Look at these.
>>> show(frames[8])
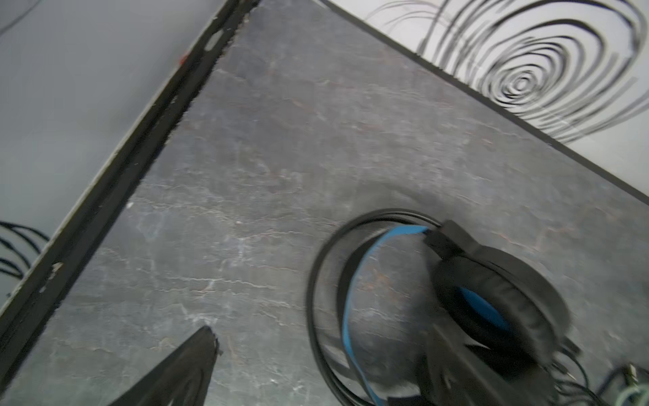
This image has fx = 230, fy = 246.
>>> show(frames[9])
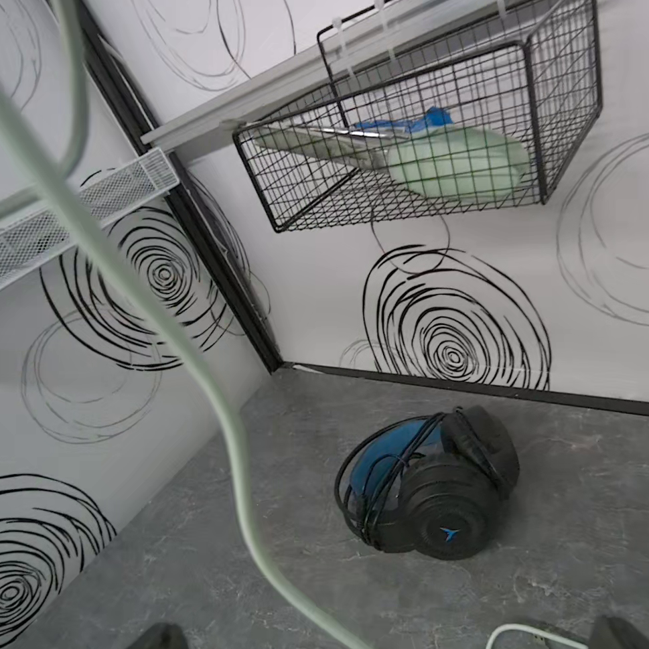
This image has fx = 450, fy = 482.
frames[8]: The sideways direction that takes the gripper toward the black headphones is right.
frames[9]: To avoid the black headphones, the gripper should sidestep left.
